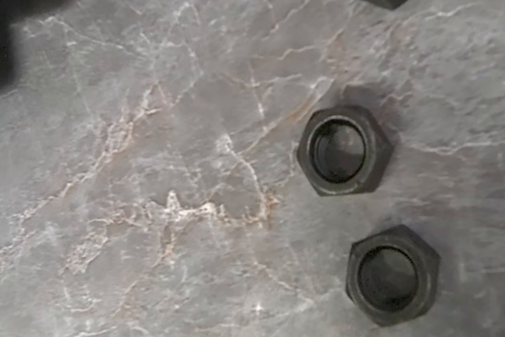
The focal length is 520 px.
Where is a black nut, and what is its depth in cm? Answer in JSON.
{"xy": [396, 262], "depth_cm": 12.9}
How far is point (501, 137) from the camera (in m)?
0.12
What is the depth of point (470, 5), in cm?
12.6
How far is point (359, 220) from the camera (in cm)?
13.8
